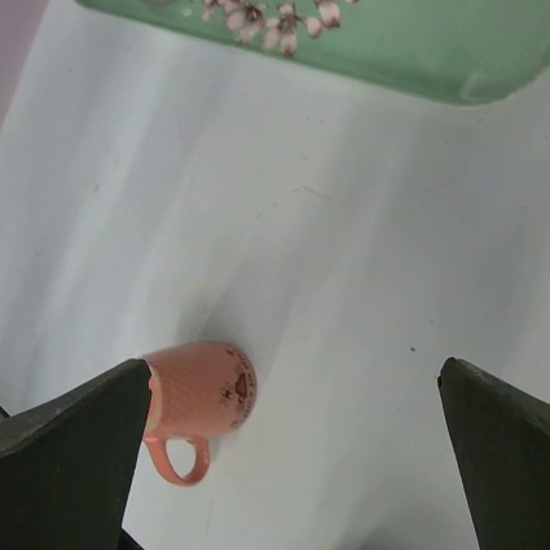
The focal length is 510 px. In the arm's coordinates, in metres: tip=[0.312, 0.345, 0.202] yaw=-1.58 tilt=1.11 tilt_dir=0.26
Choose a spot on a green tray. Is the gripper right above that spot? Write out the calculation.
Green tray: at (466, 52)
Going straight down, the gripper lands at: (437, 380)
Gap right in the picture ~ 0.032 m
Gap up in the picture ~ 0.201 m
Picture right, in the arm's axes = (cos(yaw), sin(yaw)) = (cos(-1.58), sin(-1.58)) = (-0.009, -1.000)
Picture up, in the arm's axes = (-sin(yaw), cos(yaw)) = (1.000, -0.009)
Move = gap right * picture right + gap up * picture up = 0.032 * (-0.009, -1.000) + 0.201 * (1.000, -0.009) = (0.201, -0.034) m
Target = tip + move = (0.312, 0.345) + (0.201, -0.034) = (0.513, 0.311) m
Distance to move = sqrt(0.201**2 + (-0.034)**2) = 0.204 m
Lined up (within 0.02 m)? 0.204 >= 0.02, so no
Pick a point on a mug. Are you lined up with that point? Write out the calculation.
Mug: at (205, 382)
Going straight down, the gripper lands at: (437, 380)
Gap right in the picture ~ -0.133 m
Gap up in the picture ~ 0.000 m
Picture right, in the arm's axes = (cos(yaw), sin(yaw)) = (cos(-1.58), sin(-1.58)) = (-0.009, -1.000)
Picture up, in the arm's axes = (-sin(yaw), cos(yaw)) = (1.000, -0.009)
Move = gap right * picture right + gap up * picture up = -0.133 * (-0.009, -1.000) + 0.000 * (1.000, -0.009) = (0.001, 0.133) m
Target = tip + move = (0.312, 0.345) + (0.001, 0.133) = (0.313, 0.478) m
Distance to move = sqrt(0.001**2 + 0.133**2) = 0.133 m
Lined up (within 0.02 m)? 0.133 >= 0.02, so no
